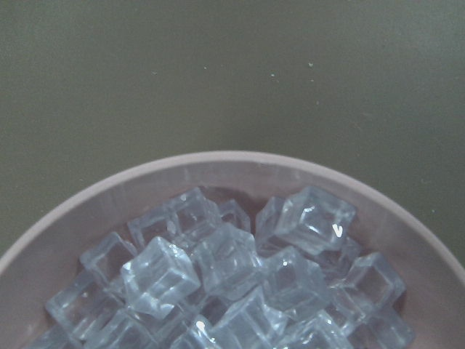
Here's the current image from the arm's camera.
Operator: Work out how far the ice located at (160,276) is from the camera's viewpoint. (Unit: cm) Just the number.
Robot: 14.1
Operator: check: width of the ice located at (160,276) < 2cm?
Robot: Nope
